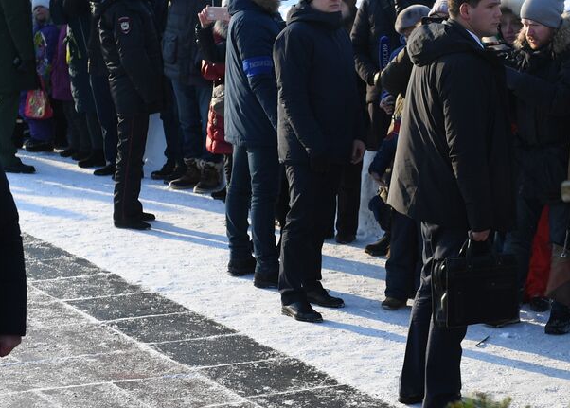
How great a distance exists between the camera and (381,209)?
9.97m

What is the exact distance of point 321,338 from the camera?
27.4 feet

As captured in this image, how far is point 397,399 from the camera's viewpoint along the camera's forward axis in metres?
7.27

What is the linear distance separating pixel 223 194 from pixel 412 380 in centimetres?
519

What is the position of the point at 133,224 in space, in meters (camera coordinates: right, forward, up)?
(-1.11, 11.11, -0.15)

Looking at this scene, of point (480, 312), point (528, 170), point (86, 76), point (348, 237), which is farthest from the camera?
point (86, 76)

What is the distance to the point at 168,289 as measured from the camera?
9.44 meters

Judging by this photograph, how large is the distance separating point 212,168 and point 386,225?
2.73 m

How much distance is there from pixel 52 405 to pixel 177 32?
214 inches

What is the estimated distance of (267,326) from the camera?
28.2ft

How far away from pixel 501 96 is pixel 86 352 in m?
2.73

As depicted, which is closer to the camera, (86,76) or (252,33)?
(252,33)

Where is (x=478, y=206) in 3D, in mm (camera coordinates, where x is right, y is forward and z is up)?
(853, 6693, -13)

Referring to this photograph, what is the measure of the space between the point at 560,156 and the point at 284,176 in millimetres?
2568

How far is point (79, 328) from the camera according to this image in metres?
8.59

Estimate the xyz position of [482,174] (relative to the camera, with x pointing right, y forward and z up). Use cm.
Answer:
(87, 670, 13)

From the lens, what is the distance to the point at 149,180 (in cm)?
1305

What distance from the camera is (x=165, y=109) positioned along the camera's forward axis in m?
11.6

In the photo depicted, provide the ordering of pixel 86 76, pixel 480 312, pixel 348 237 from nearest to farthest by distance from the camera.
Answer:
pixel 480 312 → pixel 348 237 → pixel 86 76

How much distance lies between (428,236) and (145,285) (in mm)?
2937

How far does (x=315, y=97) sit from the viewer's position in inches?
340

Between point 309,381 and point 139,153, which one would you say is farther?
point 139,153

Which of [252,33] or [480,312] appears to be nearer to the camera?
[480,312]
